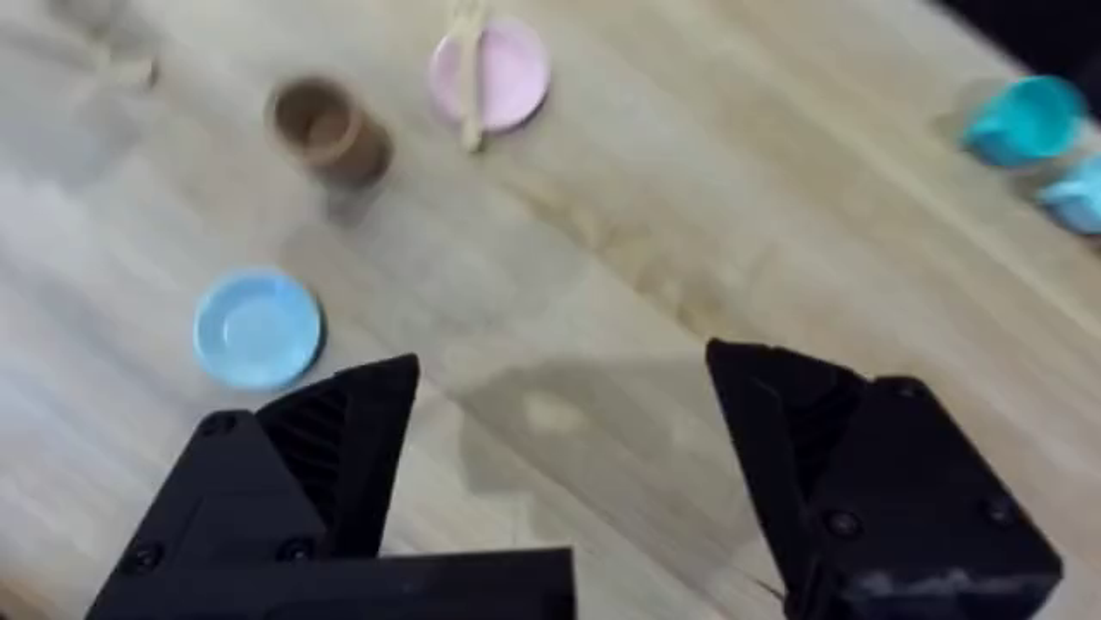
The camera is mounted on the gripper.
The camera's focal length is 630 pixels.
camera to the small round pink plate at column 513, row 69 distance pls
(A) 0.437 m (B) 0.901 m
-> (A)
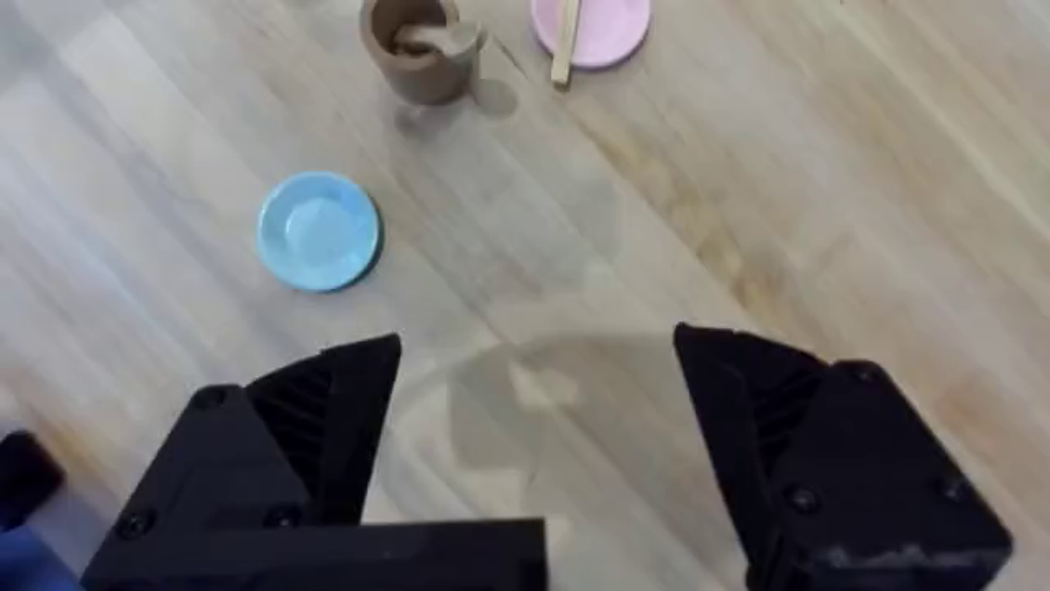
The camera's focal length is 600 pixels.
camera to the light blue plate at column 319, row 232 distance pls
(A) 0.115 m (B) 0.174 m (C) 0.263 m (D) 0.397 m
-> (D)
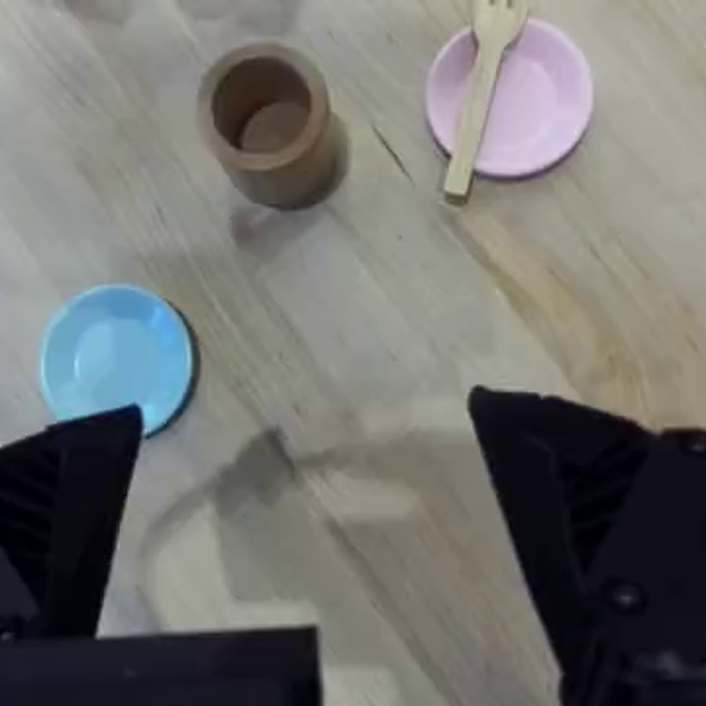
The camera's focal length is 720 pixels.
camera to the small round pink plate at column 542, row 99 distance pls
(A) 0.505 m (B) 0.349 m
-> (B)
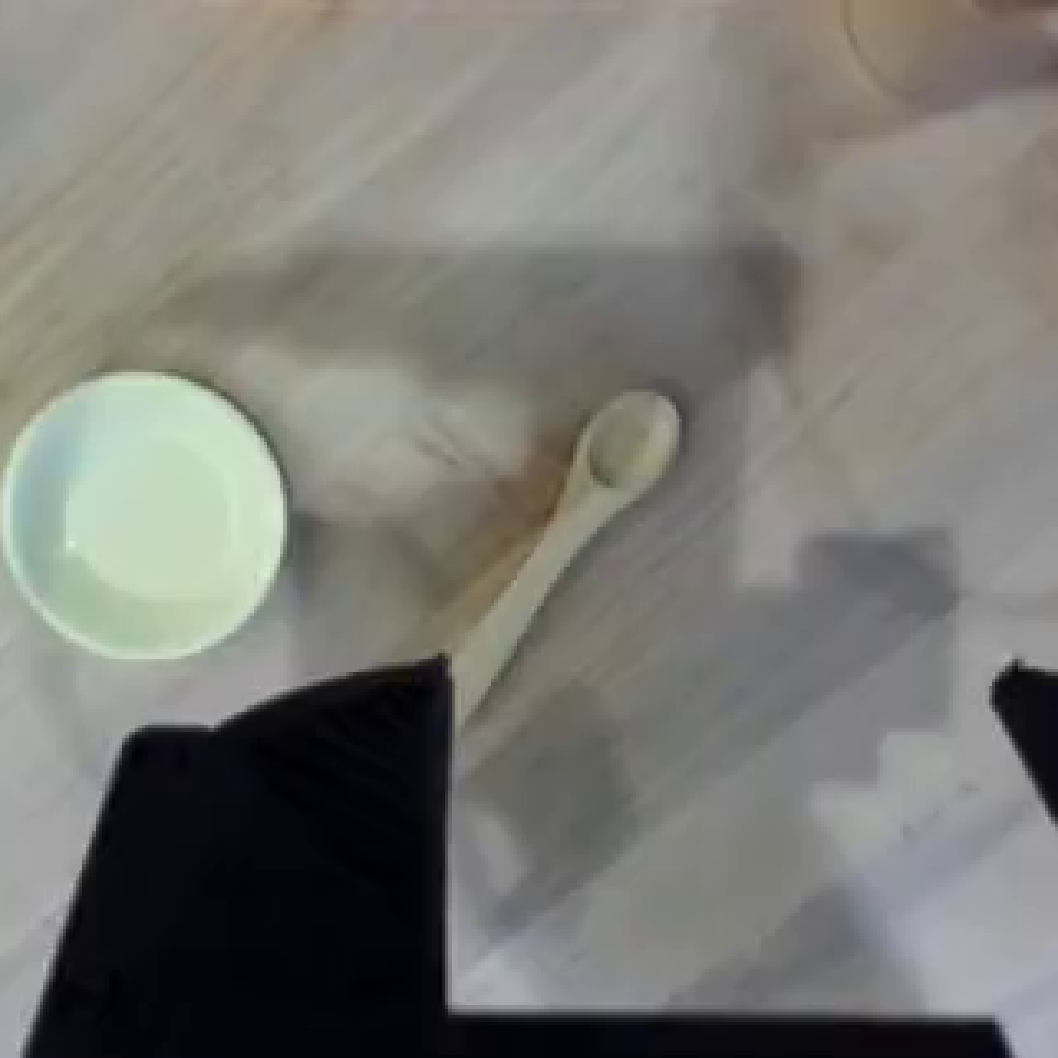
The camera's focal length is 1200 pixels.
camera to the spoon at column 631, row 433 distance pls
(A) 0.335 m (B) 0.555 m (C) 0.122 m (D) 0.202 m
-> (A)
